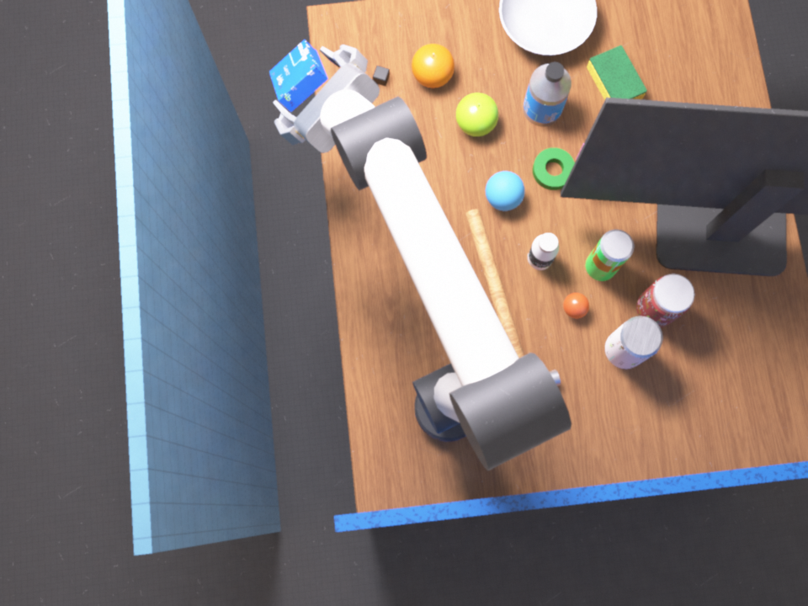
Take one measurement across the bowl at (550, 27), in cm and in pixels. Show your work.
Real size ≈ 15.5 cm
Opposite edges: (504, 27), (592, 27)
Size in pixels = 592 − 504 = 88 px
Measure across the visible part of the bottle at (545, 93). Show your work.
Real size ≈ 6.7 cm
Opposite edges: (527, 87), (566, 100)
Size in pixels = √((566 − 527)² + (100 − 87)²) = 41 px
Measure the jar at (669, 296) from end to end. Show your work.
Real size ≈ 9.2 cm
Opposite edges: (646, 317), (689, 281)
Size in pixels = √((689 − 646)² + (317 − 281)²) = 56 px
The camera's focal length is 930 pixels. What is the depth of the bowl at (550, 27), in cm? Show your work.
Distance = focal length × real size ÷ size in pixels = 930 × 15.5 ÷ 88 = 163.8 cm
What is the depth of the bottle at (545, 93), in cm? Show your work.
Distance = focal length × real size ÷ size in pixels = 930 × 6.7 ÷ 41 = 152.0 cm
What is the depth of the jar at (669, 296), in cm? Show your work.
Distance = focal length × real size ÷ size in pixels = 930 × 9.2 ÷ 56 = 152.8 cm
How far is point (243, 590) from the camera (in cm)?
205.5
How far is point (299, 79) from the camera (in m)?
1.302
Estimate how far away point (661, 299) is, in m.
1.451
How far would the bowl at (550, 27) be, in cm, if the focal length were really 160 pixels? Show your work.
Distance = focal length × real size ÷ size in pixels = 160 × 15.5 ÷ 88 = 28.2 cm
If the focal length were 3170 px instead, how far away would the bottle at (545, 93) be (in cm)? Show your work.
Distance = focal length × real size ÷ size in pixels = 3170 × 6.7 ÷ 41 = 518.0 cm
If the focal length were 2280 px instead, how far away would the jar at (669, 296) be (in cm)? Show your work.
Distance = focal length × real size ÷ size in pixels = 2280 × 9.2 ÷ 56 = 374.6 cm
